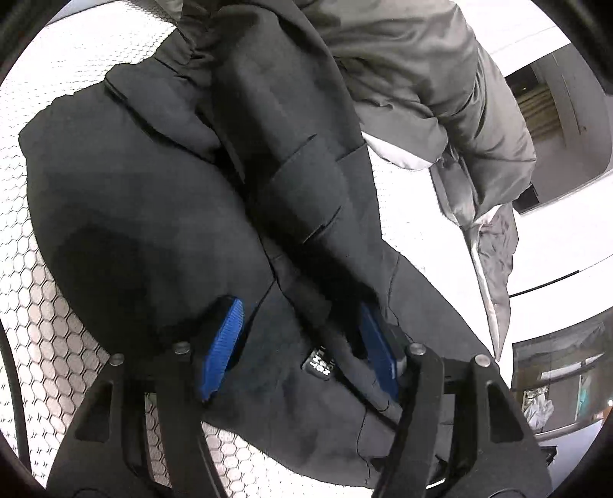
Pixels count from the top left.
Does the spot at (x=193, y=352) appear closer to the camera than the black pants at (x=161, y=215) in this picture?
yes
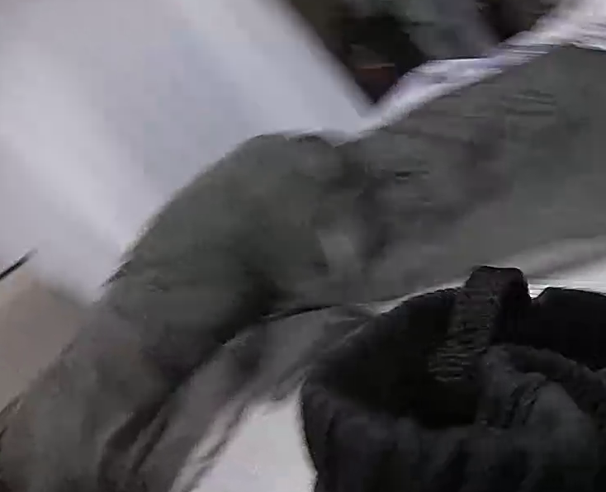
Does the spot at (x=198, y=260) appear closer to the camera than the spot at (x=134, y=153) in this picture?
yes
